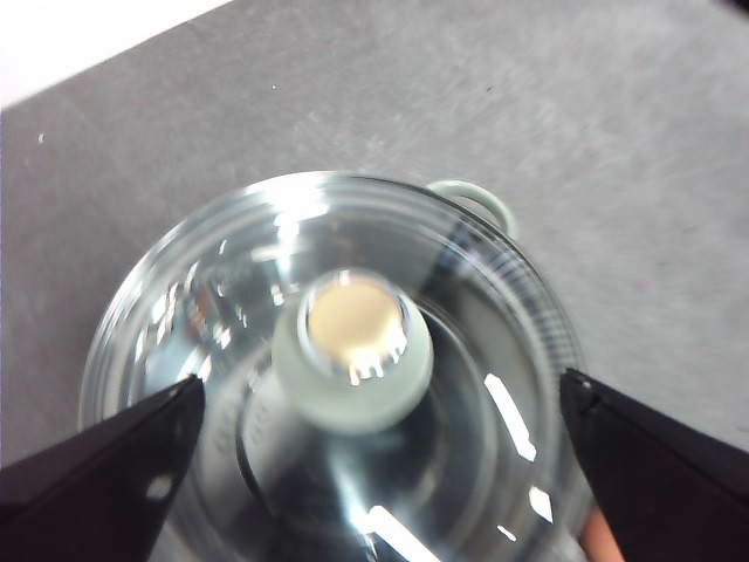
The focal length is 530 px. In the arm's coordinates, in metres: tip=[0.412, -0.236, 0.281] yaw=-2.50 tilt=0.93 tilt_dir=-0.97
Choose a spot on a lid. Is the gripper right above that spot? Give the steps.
Lid: pixel (378, 348)
Spot straight below the gripper: (365, 530)
Error right in the picture ≈ 0.002 m
Error up in the picture ≈ 0.045 m
Picture right, in the arm's axes = (cos(yaw), sin(yaw)) = (cos(-2.50), sin(-2.50)) = (-0.801, -0.598)
Picture up, in the arm's axes = (-sin(yaw), cos(yaw)) = (0.598, -0.801)
Move = error right × picture right + error up × picture up = 0.002 × (-0.801, -0.598) + 0.045 × (0.598, -0.801) = (0.025, -0.037) m
New position = tip + move = (0.412, -0.236) + (0.025, -0.037) = (0.437, -0.273) m
Distance to move = √(0.025² + (-0.037)²) = 0.045 m
Lined up (within 0.02 m)? 0.045 ≥ 0.02, so no
